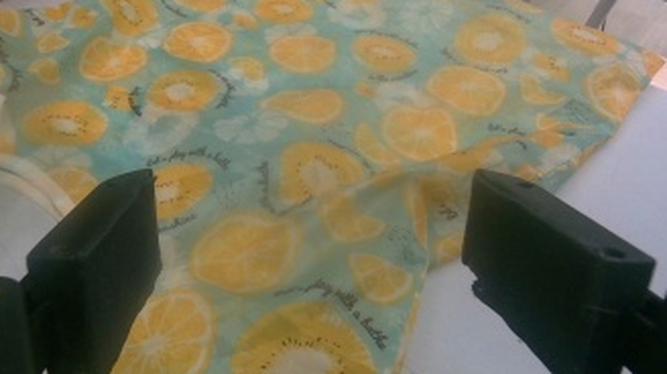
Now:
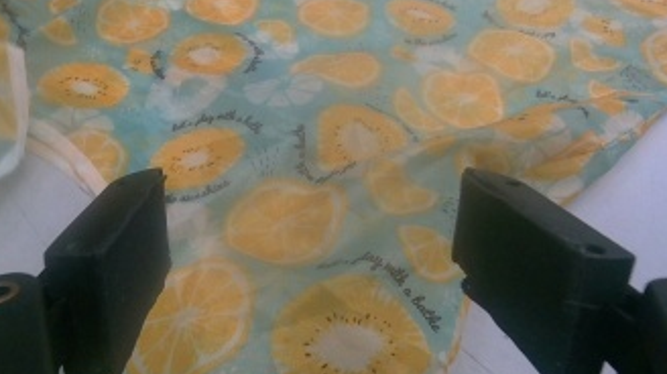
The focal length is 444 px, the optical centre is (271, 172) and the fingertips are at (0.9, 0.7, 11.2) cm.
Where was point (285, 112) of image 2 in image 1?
[251, 149]
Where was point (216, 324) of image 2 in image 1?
[181, 351]
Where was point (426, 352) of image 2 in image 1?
[372, 369]
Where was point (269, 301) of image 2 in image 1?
[230, 328]
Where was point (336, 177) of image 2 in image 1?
[296, 210]
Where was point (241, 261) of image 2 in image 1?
[205, 291]
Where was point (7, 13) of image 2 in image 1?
[0, 53]
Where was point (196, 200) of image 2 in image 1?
[164, 232]
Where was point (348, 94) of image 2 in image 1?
[312, 130]
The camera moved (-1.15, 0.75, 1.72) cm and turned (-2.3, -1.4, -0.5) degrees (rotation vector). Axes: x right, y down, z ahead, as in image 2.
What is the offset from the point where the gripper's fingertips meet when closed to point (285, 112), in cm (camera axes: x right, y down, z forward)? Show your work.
In image 1: (251, 149)
Lens distortion: small
Without the rotation = (251, 149) rotated by (2.3, 1.4, 0.5) degrees = (262, 131)
Disparity in x = 262 - 285 = -23 px
Pixels from centre = 262 - 271 = -9 px
Depth = (focal length * move right - pixels from centre * move ahead) / disparity = (444 * (-1.15) - (-9) * 1.72) / (-23) = (-510.6 - (-15.48)) / (-23) = -495.12 / (-23) = 21.5 cm
Right of the camera = (x - centre x) * depth / focal length = (285 - 271) * 21.5 / 444 = 0.7 cm
Down from the camera = (y - centre y) * depth / focal length = (112 - 172) * 21.5 / 444 = -2.9 cm
From the fingertips = (right, down, depth) - fingertips = (0.7, -2.9, 21.5) - (0.9, 0.7, 11.2) = (-0.2, -3.6, 10.3) cm
If I closed now, would that point be between the fingertips? no
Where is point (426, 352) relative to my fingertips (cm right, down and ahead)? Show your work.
In image 1: (372, 369)
Lens distortion: small
Without the rotation = (372, 369) rotated by (2.3, 1.4, 0.5) degrees = (380, 350)
Disparity in x = 380 - 426 = -46 px
Pixels from centre = 380 - 271 = 109 px
Depth = (focal length * move right - pixels from centre * move ahead) / disparity = (444 * (-1.15) - 109 * 1.72) / (-46) = (-510.6 - 187.48) / (-46) = -698.08 / (-46) = 15.2 cm
Right of the camera = (x - centre x) * depth / focal length = (426 - 271) * 15.2 / 444 = 5.3 cm
Down from the camera = (y - centre y) * depth / focal length = (352 - 172) * 15.2 / 444 = 6.2 cm
From the fingertips = (right, down, depth) - fingertips = (5.3, 6.2, 15.2) - (0.9, 0.7, 11.2) = (4.4, 5.5, 4.0) cm
If I closed now, would that point be between the fingertips? no
